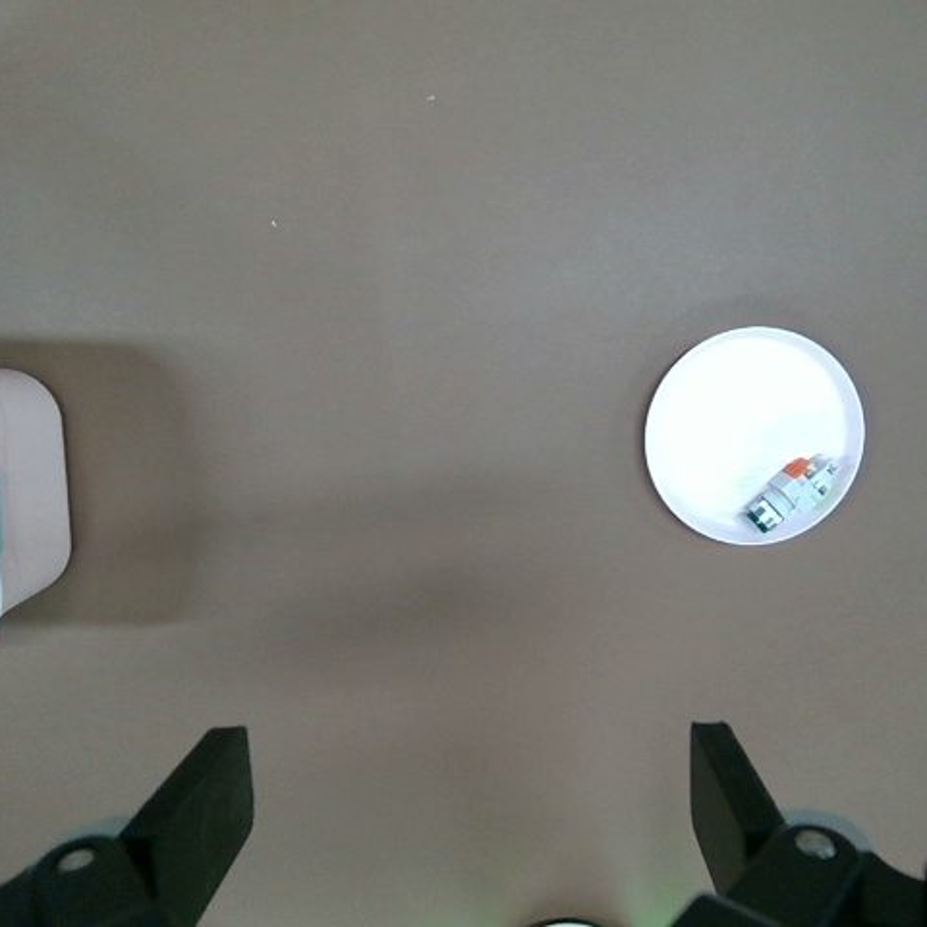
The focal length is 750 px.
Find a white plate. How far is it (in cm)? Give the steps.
Location: (754, 400)
Opposite edges: (646, 436), (864, 436)
Size in the image = 864 - 646 = 218 px
Real size ~ 18.5 cm
Distance = focal length * real size / size in the image = 750 * 18.5 / 218 = 63.6 cm
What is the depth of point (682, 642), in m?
0.670
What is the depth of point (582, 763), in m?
0.688
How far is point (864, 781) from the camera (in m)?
0.686
